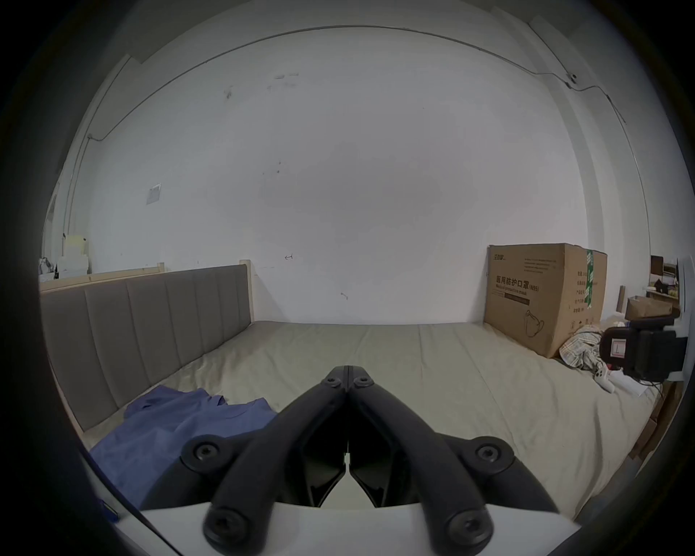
[INFO] point-to-point distance the spot at (378,344)–the spot at (387,357) (inches): 5.3
[INFO] the spot at (391,315) vs the spot at (387,357) nearer: spot at (387,357)
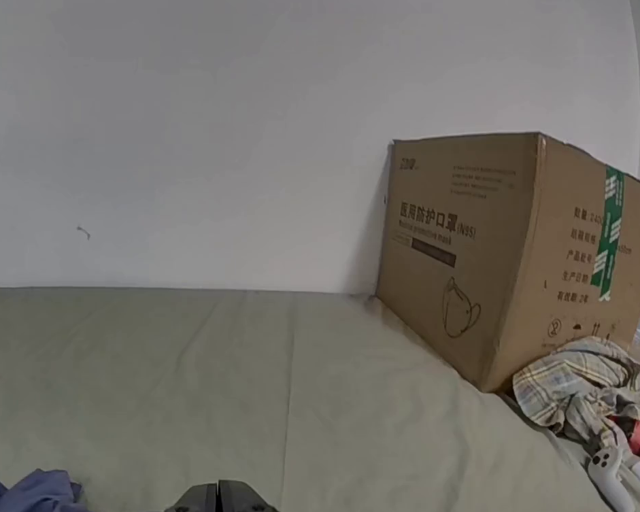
[INFO] point-to-point distance the spot at (85,277)–the spot at (152,142) (inches): 18.0
[INFO] the spot at (85,277) vs the spot at (36,318) nearer: spot at (36,318)
